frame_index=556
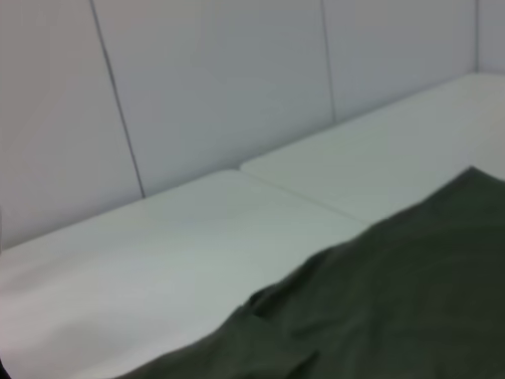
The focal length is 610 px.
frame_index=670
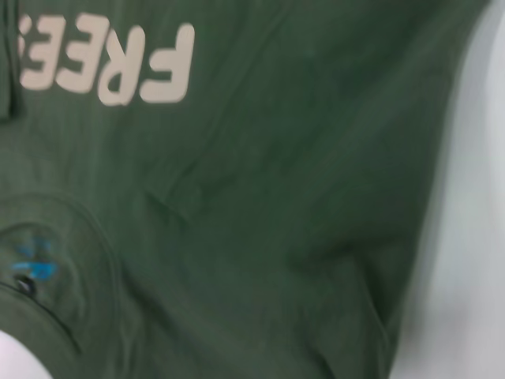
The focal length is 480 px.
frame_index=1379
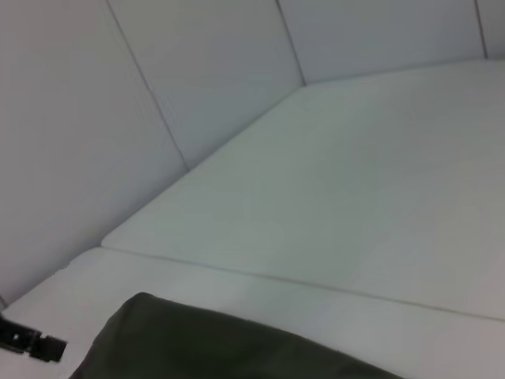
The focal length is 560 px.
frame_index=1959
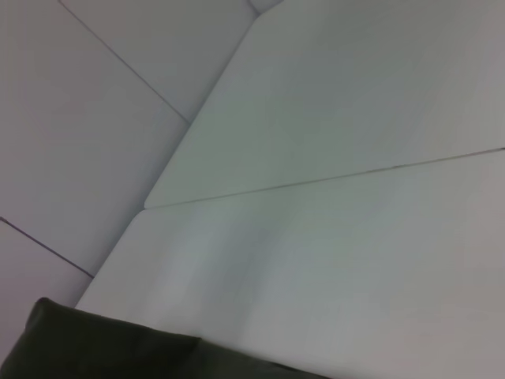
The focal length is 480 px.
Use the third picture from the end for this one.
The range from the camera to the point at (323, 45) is 262 mm.
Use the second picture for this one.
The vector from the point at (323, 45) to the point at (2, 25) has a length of 255 mm.
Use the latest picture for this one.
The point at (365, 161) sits 542 mm from the camera.
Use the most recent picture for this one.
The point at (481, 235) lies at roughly 378 mm from the camera.
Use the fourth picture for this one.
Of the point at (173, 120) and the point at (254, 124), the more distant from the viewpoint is the point at (173, 120).
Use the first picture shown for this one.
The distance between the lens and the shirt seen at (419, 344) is 514 mm.
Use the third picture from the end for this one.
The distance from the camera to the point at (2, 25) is 364 mm.
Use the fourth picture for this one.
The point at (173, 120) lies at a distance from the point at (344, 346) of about 773 mm.
